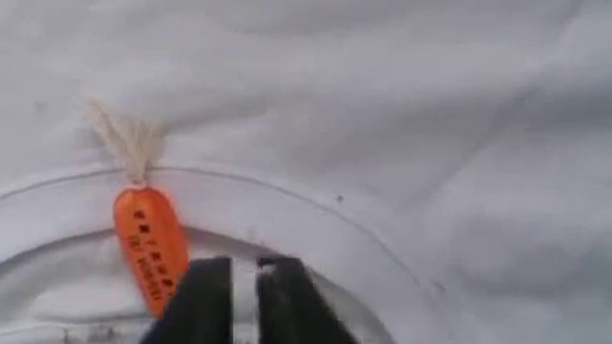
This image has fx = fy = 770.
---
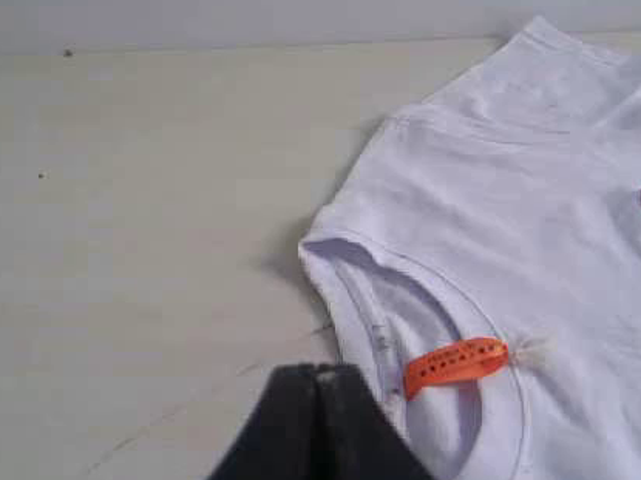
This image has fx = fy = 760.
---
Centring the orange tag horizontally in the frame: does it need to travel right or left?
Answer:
left
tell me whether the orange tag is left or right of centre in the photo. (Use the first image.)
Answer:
left
